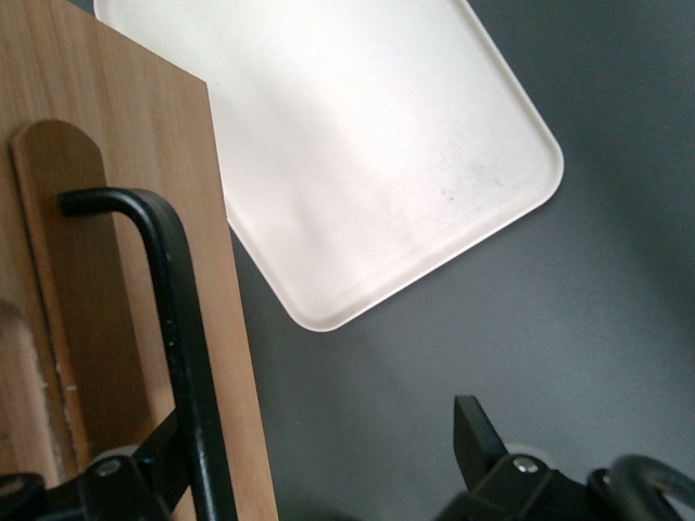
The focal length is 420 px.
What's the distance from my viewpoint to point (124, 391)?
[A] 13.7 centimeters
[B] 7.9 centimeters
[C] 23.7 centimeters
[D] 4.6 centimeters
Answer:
[A]
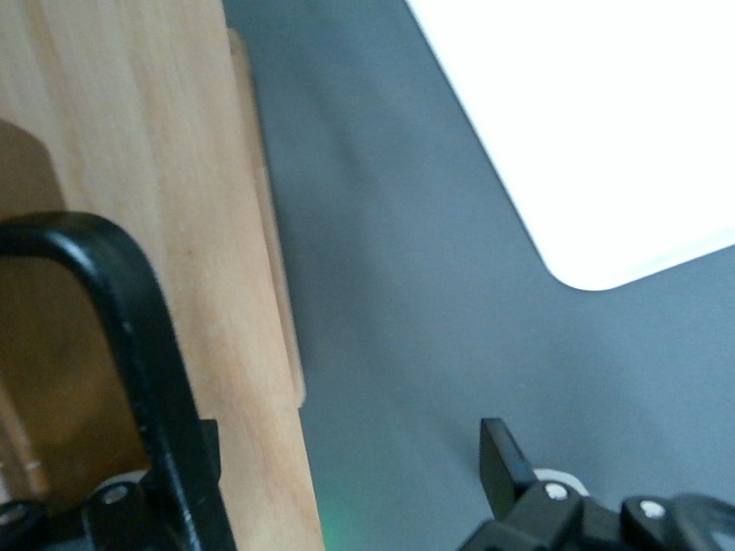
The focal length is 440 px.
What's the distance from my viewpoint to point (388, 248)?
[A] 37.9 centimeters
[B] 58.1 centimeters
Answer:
[A]
